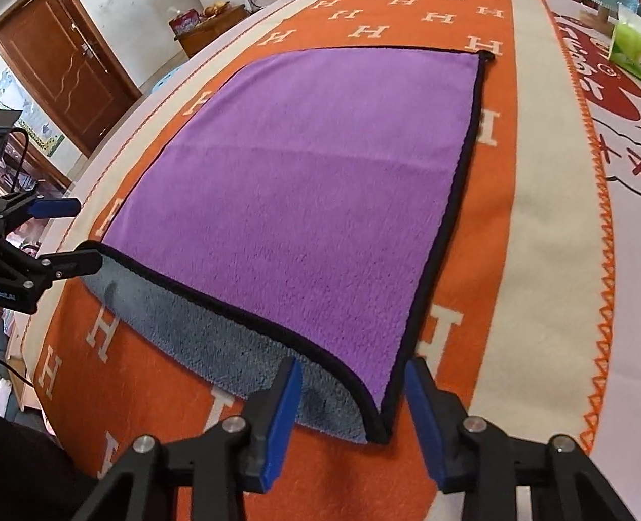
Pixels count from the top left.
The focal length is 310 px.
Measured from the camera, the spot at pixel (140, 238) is 23 cm away.
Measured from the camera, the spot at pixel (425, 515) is 10 cm away.
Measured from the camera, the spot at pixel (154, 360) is 18 cm away.
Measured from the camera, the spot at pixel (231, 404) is 15 cm away.
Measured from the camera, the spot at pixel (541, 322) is 13 cm away.
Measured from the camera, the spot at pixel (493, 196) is 17 cm away.
